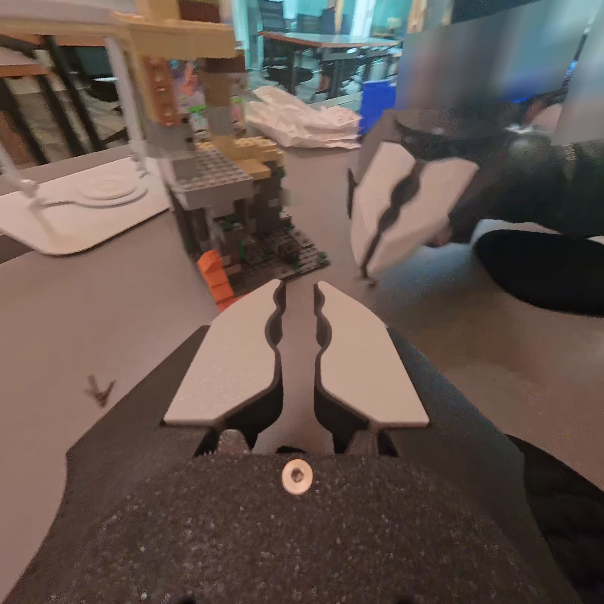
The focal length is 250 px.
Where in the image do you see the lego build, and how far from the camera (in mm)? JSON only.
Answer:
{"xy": [228, 202], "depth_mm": 183}

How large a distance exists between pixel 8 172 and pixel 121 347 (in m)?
0.251

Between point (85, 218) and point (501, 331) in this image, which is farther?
point (85, 218)

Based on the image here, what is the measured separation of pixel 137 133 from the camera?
34.4 centimetres

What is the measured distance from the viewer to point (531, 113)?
1.411 ft

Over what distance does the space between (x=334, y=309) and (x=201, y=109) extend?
52.5 centimetres

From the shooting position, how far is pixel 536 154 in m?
0.221

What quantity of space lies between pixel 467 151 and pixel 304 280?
0.520 feet

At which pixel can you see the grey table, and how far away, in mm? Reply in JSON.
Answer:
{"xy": [99, 392], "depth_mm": 166}

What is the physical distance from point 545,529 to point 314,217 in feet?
1.079

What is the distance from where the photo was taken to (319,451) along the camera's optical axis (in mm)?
156

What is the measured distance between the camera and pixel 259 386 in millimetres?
71

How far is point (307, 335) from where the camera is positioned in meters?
0.212

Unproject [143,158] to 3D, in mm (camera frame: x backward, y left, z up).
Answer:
(-366, 229, 207)

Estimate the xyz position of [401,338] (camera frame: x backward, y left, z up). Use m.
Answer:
(-0.090, -0.036, -0.013)

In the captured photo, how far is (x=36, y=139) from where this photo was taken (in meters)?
1.310

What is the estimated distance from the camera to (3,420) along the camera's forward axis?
15.1cm

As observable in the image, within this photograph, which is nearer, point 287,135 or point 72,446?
point 72,446

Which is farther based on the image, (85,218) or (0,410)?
(85,218)
